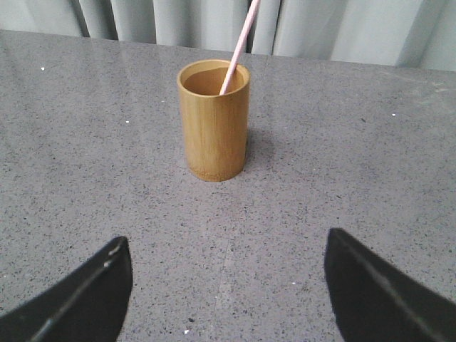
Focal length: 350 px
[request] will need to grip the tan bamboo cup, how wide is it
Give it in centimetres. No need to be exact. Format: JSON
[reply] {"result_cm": 7}
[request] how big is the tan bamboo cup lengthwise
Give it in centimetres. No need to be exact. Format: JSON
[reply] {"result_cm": 15}
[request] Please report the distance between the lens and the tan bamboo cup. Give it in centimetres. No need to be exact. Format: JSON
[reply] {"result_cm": 38}
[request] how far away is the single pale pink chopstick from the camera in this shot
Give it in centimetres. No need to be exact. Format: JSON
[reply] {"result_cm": 40}
